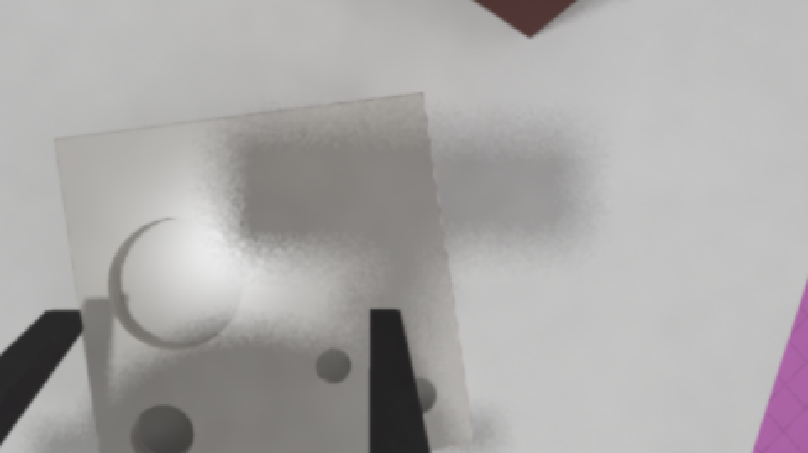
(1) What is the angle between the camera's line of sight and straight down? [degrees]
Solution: approx. 9°
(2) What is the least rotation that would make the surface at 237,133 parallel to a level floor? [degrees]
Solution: approx. 0°
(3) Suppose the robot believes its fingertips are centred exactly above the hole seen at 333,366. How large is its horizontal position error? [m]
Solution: approx. 0.03 m
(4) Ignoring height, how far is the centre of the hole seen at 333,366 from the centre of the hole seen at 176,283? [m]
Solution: approx. 0.04 m
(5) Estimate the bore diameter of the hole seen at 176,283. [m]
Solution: approx. 0.03 m
